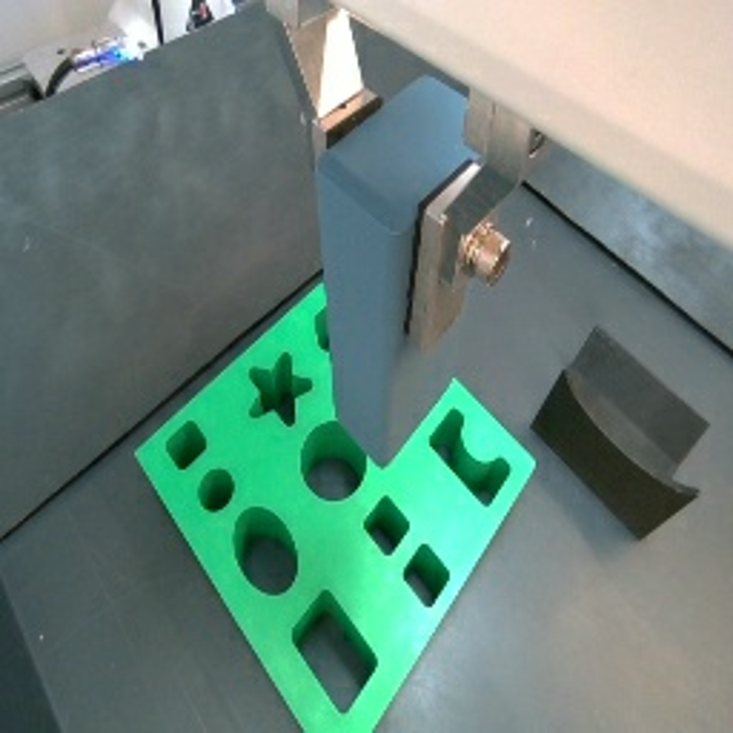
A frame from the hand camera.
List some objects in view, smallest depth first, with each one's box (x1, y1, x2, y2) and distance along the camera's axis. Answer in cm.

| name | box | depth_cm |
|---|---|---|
| green shape sorter board | [137, 286, 533, 733] | 32.5 |
| black curved block | [533, 329, 707, 538] | 43.7 |

